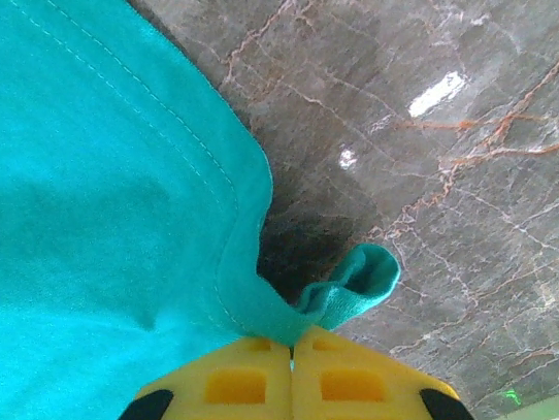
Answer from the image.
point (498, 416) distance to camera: 18.6 centimetres
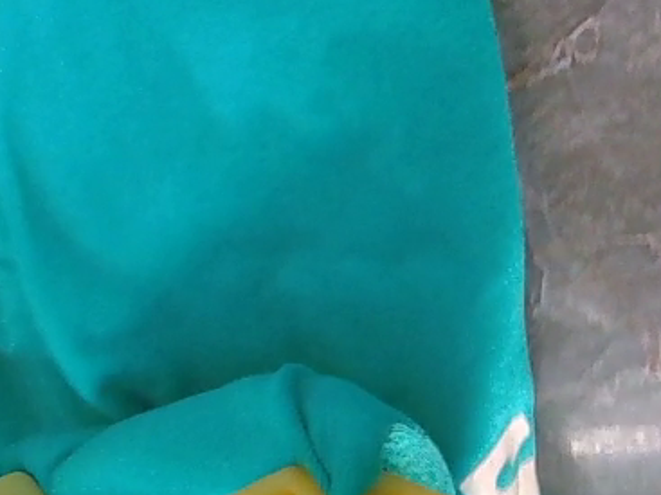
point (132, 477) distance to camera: 14.9 centimetres
